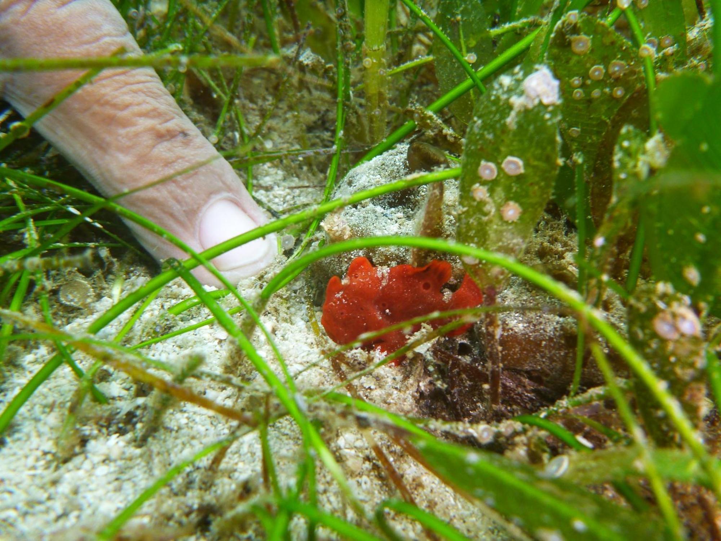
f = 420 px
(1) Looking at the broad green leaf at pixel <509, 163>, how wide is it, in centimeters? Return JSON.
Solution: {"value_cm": 1.5}
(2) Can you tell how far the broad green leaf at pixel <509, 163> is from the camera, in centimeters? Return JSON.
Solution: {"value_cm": 6.8}
